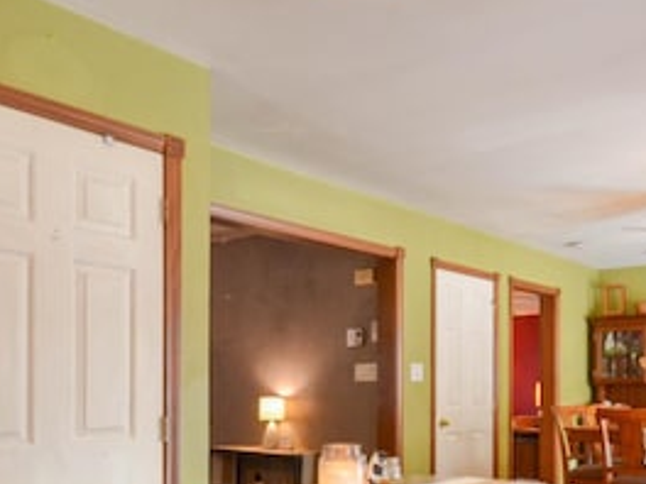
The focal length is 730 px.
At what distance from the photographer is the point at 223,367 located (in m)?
6.20

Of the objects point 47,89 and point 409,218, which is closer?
point 47,89

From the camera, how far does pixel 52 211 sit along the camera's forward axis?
2463 millimetres

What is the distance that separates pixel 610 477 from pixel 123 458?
239cm

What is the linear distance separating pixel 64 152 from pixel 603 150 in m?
2.21

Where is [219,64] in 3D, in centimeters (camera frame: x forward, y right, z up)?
(285, -33, 61)

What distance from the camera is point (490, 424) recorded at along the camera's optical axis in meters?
5.16

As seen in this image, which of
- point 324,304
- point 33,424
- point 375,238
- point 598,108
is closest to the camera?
point 33,424

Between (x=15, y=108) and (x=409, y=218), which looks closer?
(x=15, y=108)

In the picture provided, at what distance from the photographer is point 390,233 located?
4.59m

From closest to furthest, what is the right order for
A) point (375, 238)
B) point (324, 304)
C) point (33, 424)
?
point (33, 424) < point (375, 238) < point (324, 304)

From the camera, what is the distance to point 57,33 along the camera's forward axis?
2.53 m

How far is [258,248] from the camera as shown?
6082mm

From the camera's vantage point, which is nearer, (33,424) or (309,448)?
(33,424)

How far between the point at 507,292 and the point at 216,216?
8.61 ft

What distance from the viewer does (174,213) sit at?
2734 millimetres

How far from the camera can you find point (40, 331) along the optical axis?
7.81 feet

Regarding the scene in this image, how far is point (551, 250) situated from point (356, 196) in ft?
7.42

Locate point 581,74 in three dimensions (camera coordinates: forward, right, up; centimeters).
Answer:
(256, 91, 60)

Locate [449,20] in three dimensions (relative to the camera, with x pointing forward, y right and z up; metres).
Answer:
(2.30, 0.40, 0.67)

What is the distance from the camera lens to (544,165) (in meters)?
3.63

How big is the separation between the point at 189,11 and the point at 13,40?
0.48 meters

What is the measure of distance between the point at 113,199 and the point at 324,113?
38.9 inches
